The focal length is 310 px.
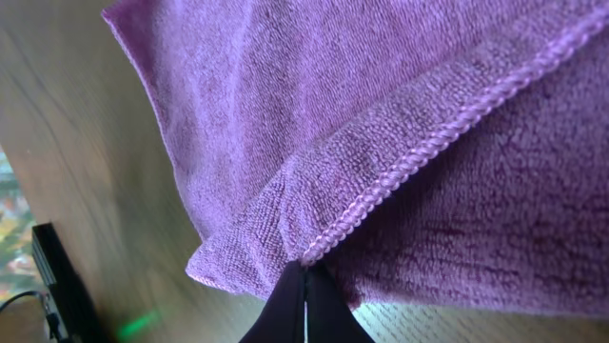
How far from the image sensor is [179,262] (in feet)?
0.732

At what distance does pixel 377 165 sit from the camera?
93 millimetres

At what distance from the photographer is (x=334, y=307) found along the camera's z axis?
64 millimetres

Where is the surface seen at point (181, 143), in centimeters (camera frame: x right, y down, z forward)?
(-7.1, -1.6, 18.1)

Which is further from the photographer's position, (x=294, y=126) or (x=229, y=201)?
(x=229, y=201)

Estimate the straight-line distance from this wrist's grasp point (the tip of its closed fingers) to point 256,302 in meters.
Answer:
0.092

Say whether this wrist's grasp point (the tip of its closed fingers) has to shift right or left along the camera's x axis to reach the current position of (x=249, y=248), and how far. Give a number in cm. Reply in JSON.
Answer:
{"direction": "left", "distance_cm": 2.1}

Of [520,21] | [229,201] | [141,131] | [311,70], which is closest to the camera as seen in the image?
[520,21]

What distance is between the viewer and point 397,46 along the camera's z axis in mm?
100

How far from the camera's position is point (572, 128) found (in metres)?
0.076

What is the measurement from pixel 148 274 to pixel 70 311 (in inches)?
7.74

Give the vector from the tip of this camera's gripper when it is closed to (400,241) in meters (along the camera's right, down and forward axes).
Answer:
(0.033, -0.011, 0.007)

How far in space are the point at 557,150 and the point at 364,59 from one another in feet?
0.203

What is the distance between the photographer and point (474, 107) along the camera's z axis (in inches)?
3.16

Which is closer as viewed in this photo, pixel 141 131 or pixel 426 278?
pixel 426 278

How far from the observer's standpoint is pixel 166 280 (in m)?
0.240

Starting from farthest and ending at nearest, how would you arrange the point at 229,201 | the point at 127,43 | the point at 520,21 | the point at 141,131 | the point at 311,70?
1. the point at 141,131
2. the point at 127,43
3. the point at 229,201
4. the point at 311,70
5. the point at 520,21

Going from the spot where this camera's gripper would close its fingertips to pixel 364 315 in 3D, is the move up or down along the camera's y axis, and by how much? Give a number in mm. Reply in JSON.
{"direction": "down", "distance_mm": 26}

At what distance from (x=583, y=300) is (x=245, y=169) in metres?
0.125

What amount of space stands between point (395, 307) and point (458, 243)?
4.2 cm

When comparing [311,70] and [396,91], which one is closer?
[396,91]

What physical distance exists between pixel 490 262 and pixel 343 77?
76mm

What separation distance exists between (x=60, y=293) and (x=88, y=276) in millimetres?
50

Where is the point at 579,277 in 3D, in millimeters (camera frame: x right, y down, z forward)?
(71, 27, 78)

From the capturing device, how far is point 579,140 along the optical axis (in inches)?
2.97

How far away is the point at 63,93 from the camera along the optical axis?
33.4cm

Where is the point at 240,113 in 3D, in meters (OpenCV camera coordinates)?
(-0.029, -0.027, 0.146)
